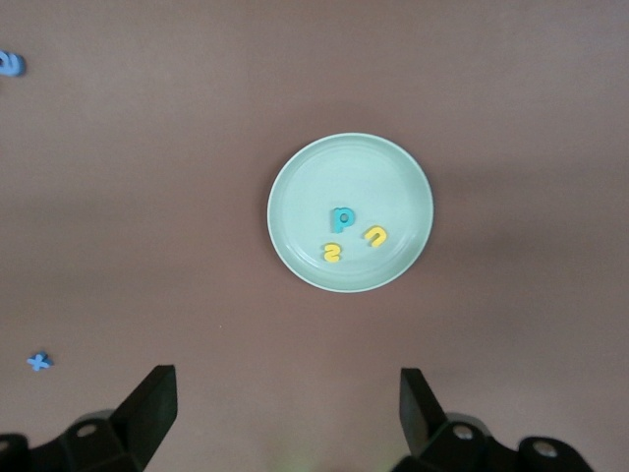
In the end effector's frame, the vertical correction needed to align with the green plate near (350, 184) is 9 centimetres up.
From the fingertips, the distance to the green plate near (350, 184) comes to 33 centimetres.
